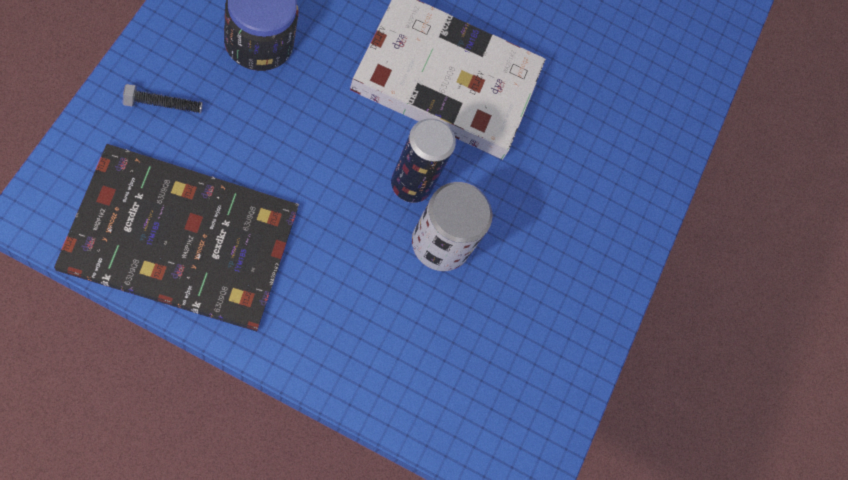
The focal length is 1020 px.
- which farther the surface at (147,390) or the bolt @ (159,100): surface at (147,390)
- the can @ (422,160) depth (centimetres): 114
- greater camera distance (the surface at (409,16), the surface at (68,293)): surface at (68,293)
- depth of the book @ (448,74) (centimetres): 130
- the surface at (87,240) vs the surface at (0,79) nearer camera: surface at (87,240)
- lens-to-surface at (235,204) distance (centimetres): 120
